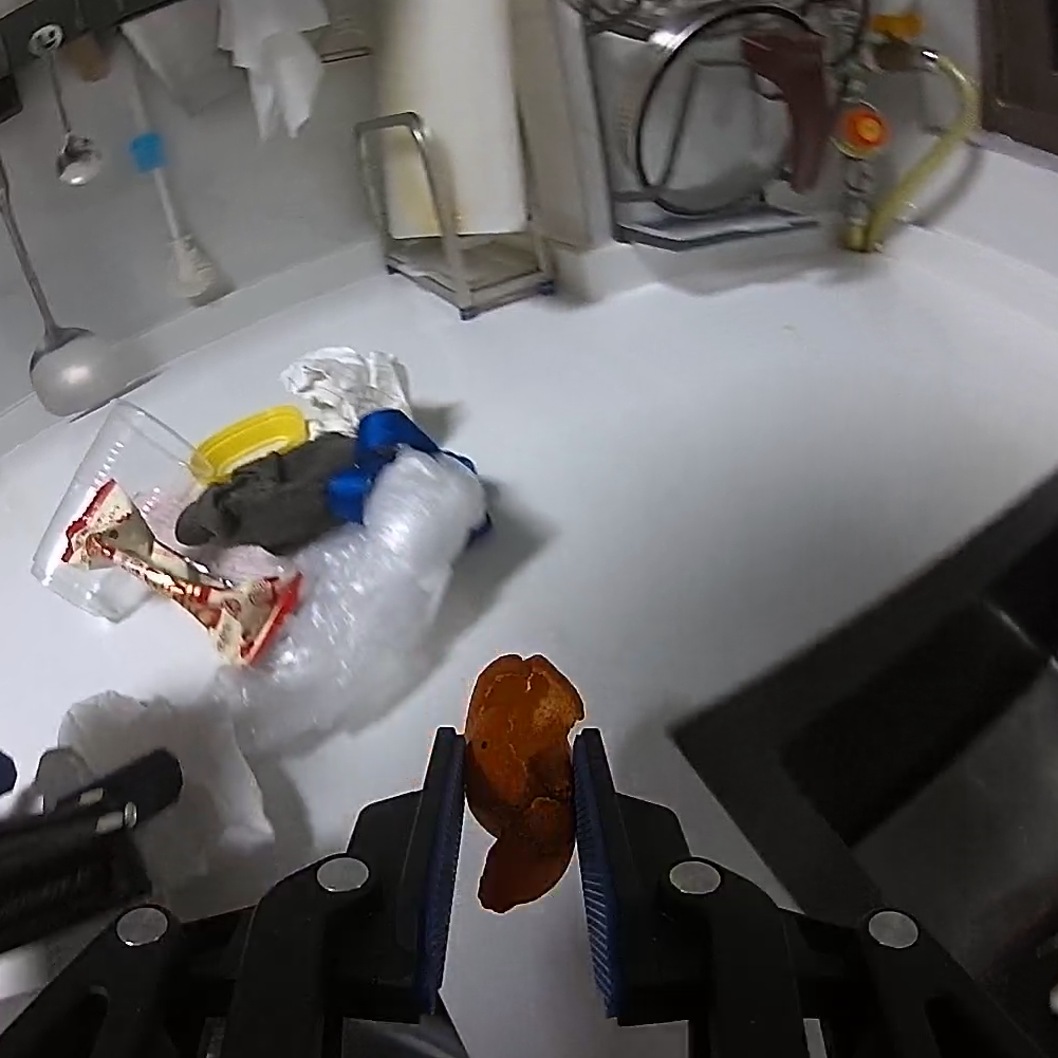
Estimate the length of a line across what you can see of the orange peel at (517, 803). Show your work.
Actual span ~ 5.2 cm
Edge pixels: (508, 911), (530, 656)
Apparent span = sqrt((530 - 508)**2 + (911 - 656)**2) = 256 px
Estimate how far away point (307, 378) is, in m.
0.31
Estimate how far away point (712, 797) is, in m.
0.18
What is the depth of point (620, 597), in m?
0.24
